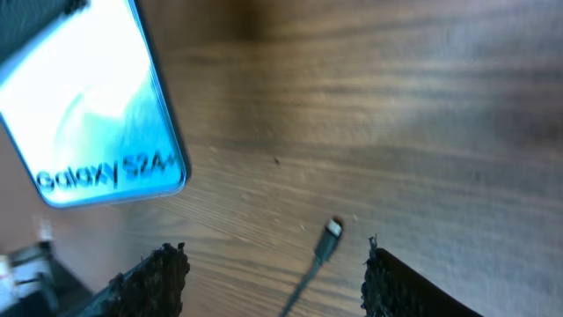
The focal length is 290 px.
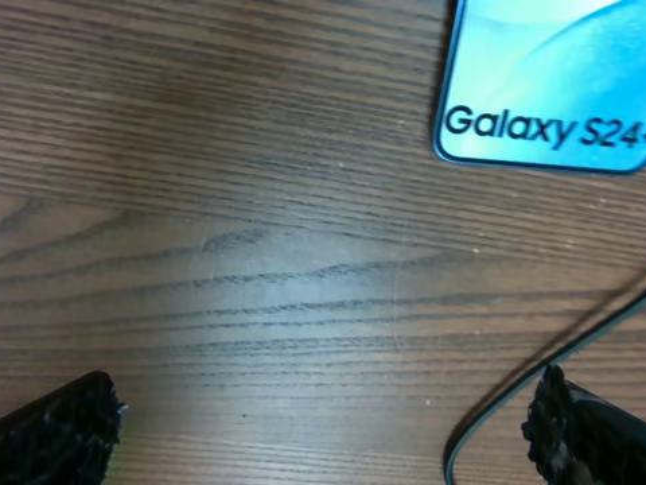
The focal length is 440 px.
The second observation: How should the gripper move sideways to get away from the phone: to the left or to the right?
left

